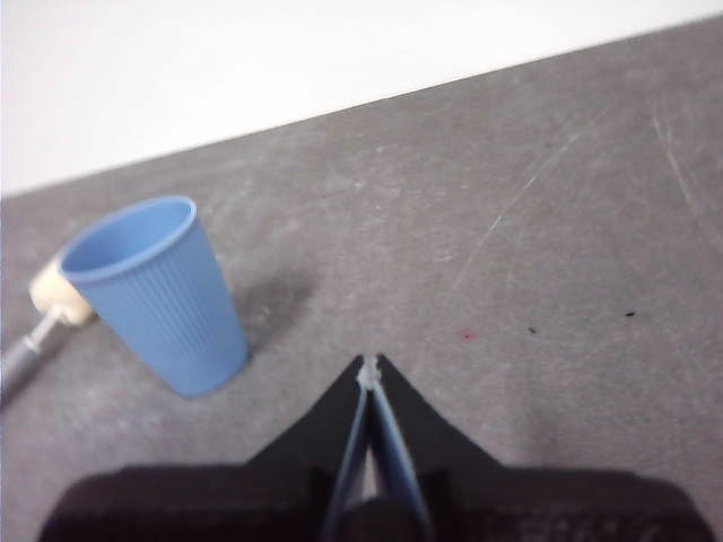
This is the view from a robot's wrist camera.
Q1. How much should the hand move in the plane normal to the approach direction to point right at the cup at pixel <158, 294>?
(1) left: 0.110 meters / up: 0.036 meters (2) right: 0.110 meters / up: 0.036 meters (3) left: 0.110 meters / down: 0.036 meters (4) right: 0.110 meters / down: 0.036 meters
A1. (3)

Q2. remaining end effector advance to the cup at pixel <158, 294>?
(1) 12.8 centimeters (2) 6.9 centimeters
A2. (1)

